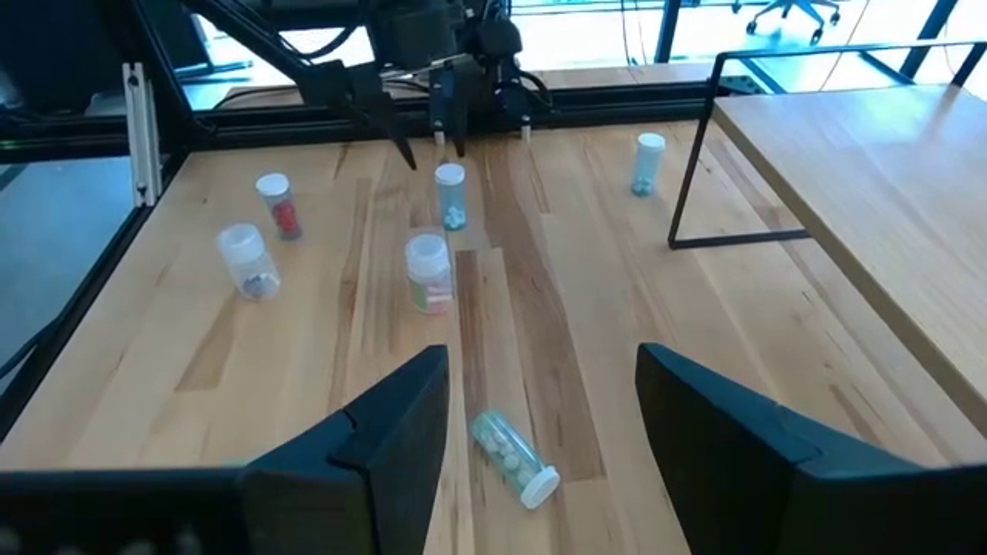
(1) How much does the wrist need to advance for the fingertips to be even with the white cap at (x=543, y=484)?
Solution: 138 millimetres
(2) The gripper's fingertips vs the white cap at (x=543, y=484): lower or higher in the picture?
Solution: higher
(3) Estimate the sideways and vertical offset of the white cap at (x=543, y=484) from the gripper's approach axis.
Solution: right by 12 millimetres, down by 162 millimetres
